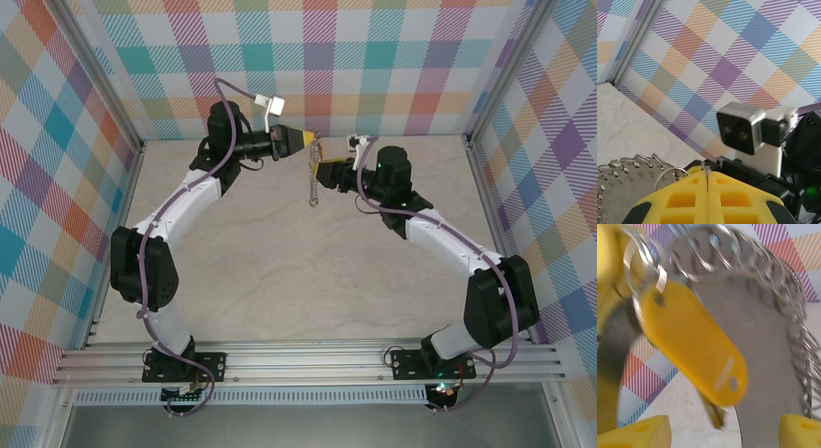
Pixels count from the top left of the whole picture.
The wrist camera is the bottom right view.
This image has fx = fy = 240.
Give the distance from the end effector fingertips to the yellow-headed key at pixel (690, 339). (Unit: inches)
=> roughly 1.6 inches
